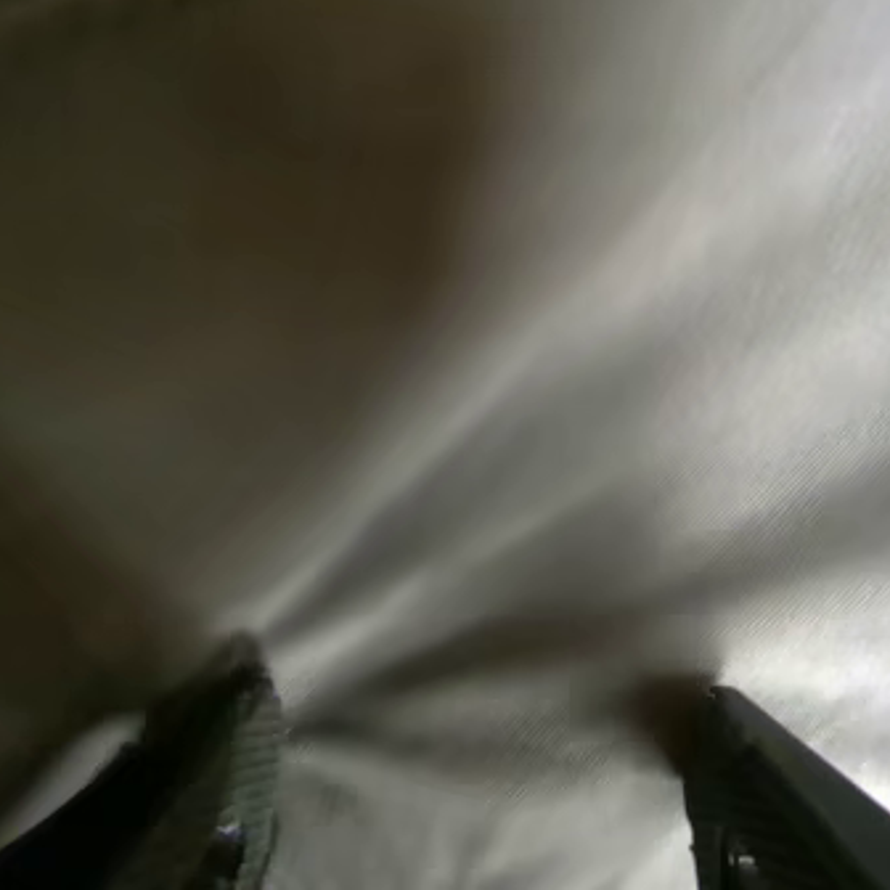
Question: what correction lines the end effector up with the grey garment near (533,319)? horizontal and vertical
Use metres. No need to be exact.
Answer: 0.01 right, 0.04 up

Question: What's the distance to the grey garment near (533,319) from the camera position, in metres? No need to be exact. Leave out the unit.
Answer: 0.10

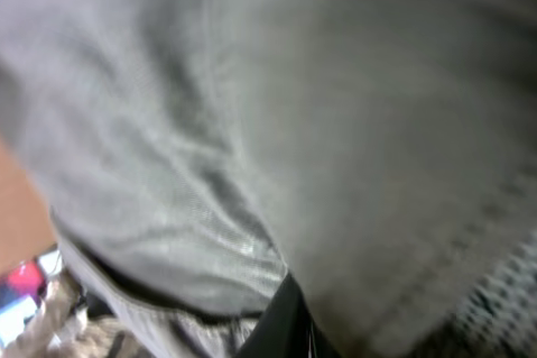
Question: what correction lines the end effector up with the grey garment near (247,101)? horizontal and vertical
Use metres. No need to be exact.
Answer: 0.01 left, 0.05 up

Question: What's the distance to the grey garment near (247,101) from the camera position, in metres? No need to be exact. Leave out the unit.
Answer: 0.09

